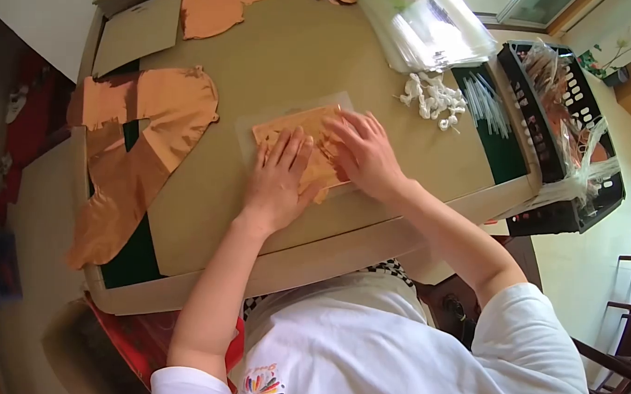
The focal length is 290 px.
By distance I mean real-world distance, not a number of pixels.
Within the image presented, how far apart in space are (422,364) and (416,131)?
0.366 metres

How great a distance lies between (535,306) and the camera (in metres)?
0.213

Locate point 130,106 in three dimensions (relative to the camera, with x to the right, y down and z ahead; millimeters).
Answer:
(-351, -170, 438)

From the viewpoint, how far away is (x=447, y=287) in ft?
2.568

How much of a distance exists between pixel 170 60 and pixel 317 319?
0.516 meters

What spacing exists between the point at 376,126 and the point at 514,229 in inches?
20.97

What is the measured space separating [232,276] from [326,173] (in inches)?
8.32

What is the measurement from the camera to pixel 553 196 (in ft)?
1.488

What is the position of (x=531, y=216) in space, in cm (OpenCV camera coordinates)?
(53.9, 4.8, 56.5)

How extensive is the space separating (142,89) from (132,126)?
7.3cm

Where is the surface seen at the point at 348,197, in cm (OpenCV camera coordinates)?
(4.9, 0.0, 43.1)

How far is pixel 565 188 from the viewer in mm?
407

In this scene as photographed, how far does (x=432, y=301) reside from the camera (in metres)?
0.768

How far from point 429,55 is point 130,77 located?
584mm

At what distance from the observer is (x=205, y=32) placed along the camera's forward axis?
0.461 metres

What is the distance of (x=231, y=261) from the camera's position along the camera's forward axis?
34.2 cm

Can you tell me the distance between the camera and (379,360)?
0.257 m

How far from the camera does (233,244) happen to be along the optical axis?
35.9cm
